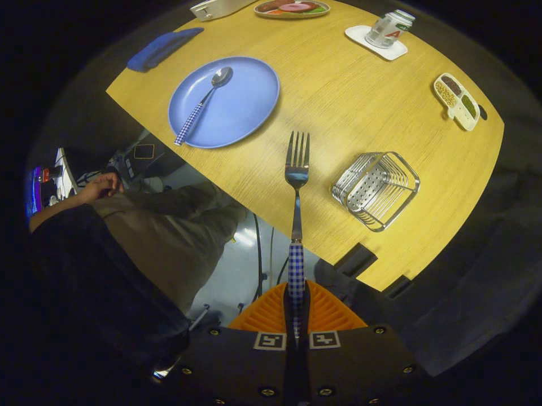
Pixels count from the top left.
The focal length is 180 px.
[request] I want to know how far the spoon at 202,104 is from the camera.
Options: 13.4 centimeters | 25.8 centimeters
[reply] 25.8 centimeters
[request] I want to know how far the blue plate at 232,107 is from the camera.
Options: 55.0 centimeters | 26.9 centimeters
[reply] 26.9 centimeters
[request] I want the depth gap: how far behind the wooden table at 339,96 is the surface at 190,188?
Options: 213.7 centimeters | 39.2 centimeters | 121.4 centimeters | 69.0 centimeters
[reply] 39.2 centimeters
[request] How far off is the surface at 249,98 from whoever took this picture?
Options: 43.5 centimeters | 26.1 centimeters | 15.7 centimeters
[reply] 26.1 centimeters
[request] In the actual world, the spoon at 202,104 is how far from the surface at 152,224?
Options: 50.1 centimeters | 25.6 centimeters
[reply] 25.6 centimeters
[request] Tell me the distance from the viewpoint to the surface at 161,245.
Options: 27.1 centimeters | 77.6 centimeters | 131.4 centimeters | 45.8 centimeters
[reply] 27.1 centimeters
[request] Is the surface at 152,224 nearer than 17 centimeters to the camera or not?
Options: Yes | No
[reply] No
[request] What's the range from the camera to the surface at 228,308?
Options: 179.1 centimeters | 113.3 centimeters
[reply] 113.3 centimeters
